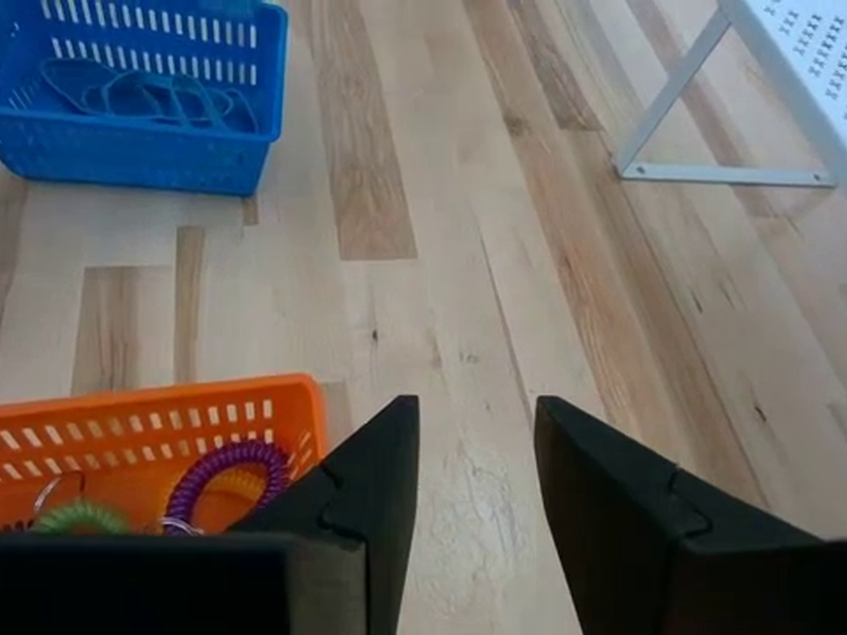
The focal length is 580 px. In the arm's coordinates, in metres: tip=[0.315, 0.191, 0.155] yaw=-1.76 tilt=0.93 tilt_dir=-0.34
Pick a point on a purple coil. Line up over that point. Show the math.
Purple coil: pixel (244, 452)
Where the gripper would land: (373, 564)
Offset right in the image ≈ -0.059 m
Offset up in the image ≈ 0.039 m
Image right, in the arm's axes = (cos(yaw), sin(yaw)) = (cos(-1.76), sin(-1.76)) = (-0.188, -0.982)
Image up, in the arm's axes = (-sin(yaw), cos(yaw)) = (0.982, -0.188)
Move = offset right * image right + offset up * image up = -0.059 * (-0.188, -0.982) + 0.039 * (0.982, -0.188) = (0.049, 0.051) m
New position = tip + move = (0.315, 0.191) + (0.049, 0.051) = (0.364, 0.242) m
Distance to move = sqrt(0.049^2 + 0.051^2) = 0.071 m
Already lined up (within 0.02 m)? 0.071 >= 0.02, so no
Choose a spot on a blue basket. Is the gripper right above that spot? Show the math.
Blue basket: pixel (182, 37)
Where the gripper would land: (373, 564)
Offset right in the image ≈ -0.135 m
Offset up in the image ≈ 0.283 m
Image right, in the arm's axes = (cos(yaw), sin(yaw)) = (cos(-1.76), sin(-1.76)) = (-0.188, -0.982)
Image up, in the arm's axes = (-sin(yaw), cos(yaw)) = (0.982, -0.188)
Move = offset right * image right + offset up * image up = -0.135 * (-0.188, -0.982) + 0.283 * (0.982, -0.188) = (0.303, 0.079) m
New position = tip + move = (0.315, 0.191) + (0.303, 0.079) = (0.618, 0.270) m
Distance to move = sqrt(0.303^2 + 0.079^2) = 0.313 m
Lined up (within 0.02 m)? 0.313 >= 0.02, so no
